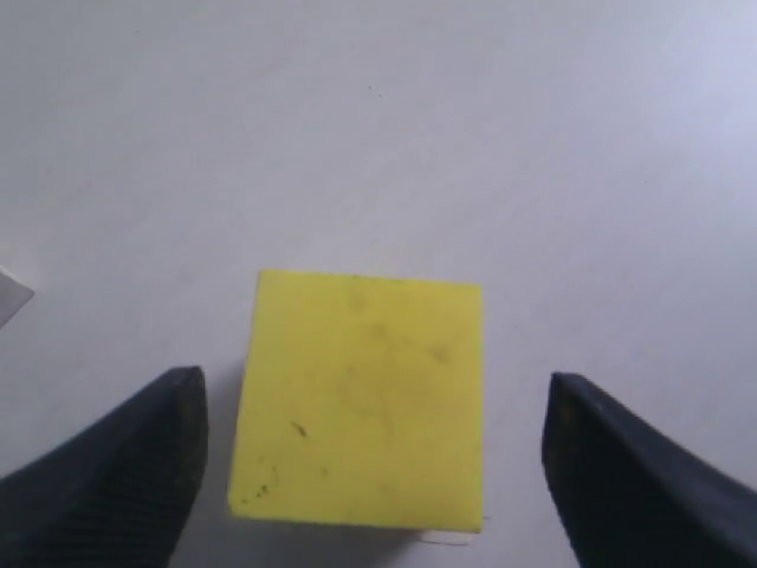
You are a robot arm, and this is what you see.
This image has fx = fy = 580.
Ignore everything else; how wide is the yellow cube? The width across the yellow cube works out to 0.058 metres.
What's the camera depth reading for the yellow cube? The range from the camera to the yellow cube is 0.140 metres.
